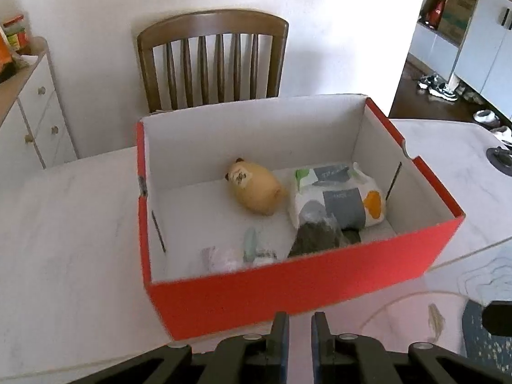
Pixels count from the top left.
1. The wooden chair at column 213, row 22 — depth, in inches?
Roughly 33.2 inches.
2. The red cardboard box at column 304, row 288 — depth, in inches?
Roughly 11.1 inches.
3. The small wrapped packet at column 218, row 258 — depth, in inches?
Roughly 11.9 inches.
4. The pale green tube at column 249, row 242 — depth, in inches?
Roughly 13.4 inches.
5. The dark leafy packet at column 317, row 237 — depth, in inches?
Roughly 13.6 inches.
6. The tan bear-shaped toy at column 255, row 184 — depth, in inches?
Roughly 14.6 inches.
